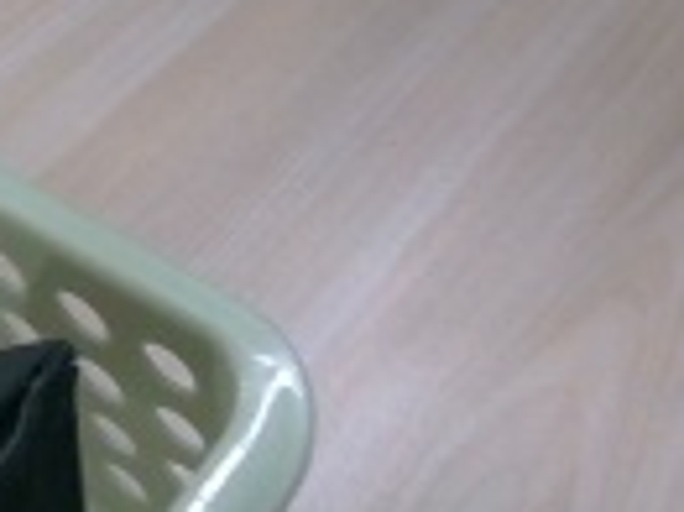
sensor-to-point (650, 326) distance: 0.24m.
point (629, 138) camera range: 0.27m.
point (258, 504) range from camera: 0.12m.
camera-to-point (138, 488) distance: 0.19m.
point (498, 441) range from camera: 0.22m.
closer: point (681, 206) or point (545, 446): Point (545, 446).
